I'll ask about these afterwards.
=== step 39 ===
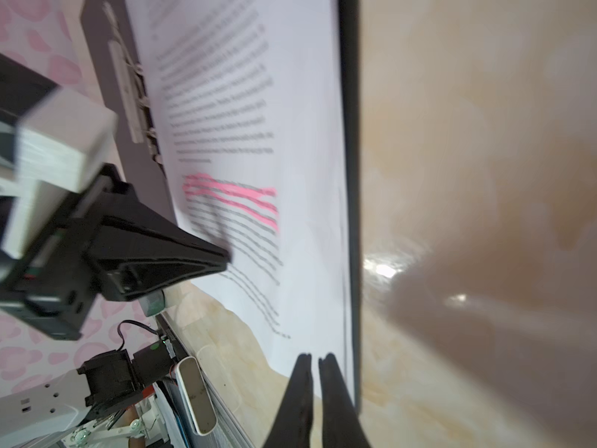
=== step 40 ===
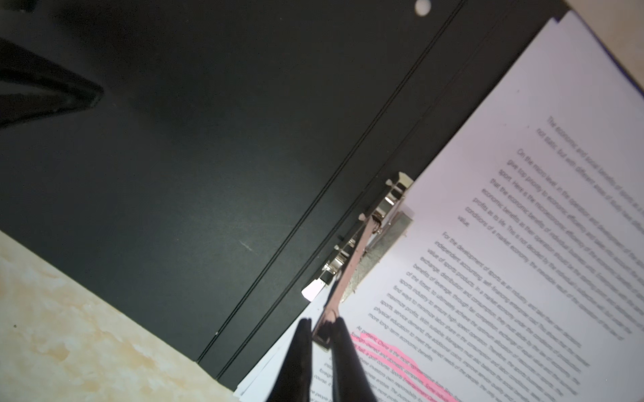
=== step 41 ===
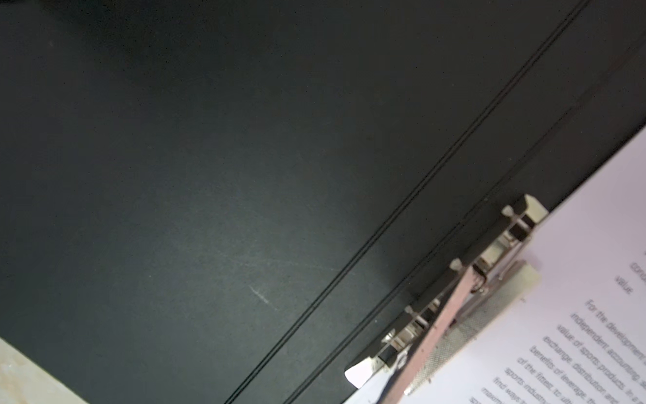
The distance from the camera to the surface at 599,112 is 10.0 cm.
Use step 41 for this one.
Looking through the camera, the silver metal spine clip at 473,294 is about 11.3 cm away.
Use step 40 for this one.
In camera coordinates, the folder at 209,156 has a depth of 14.0 cm.
